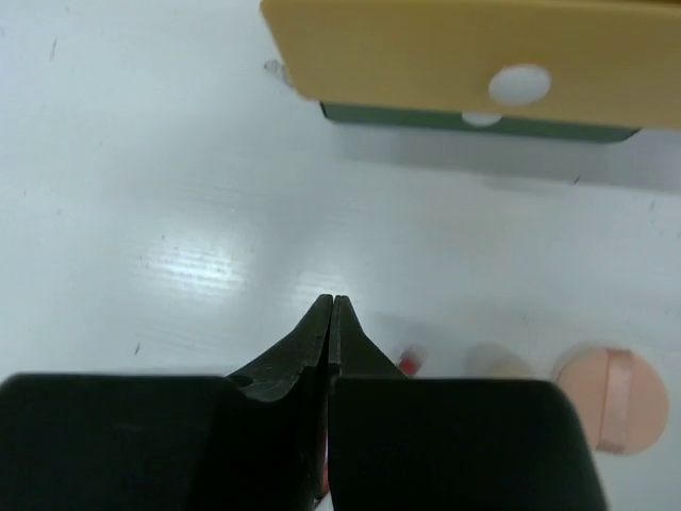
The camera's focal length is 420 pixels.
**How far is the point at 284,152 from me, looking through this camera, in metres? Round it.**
Close to 0.28m.

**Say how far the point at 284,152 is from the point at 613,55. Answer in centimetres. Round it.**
Around 19cm.

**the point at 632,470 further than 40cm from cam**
No.

